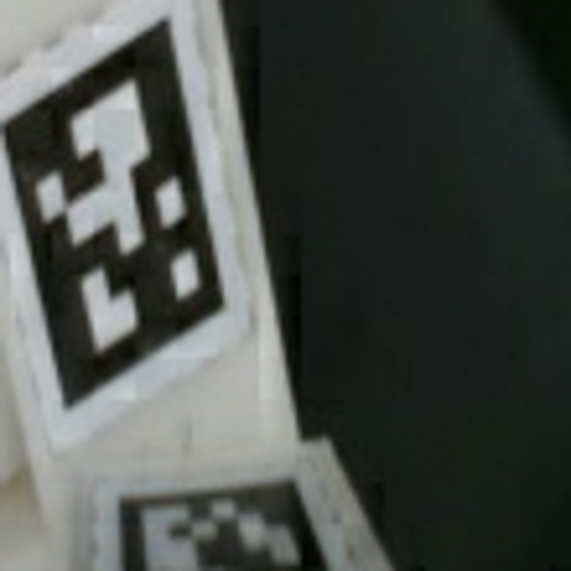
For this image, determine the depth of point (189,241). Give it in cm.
10.4 cm
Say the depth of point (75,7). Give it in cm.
9.9 cm
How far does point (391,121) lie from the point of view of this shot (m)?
0.199 m
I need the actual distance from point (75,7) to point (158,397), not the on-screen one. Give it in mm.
30 mm
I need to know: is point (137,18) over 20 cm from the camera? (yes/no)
No
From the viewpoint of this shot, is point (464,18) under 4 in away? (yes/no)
No
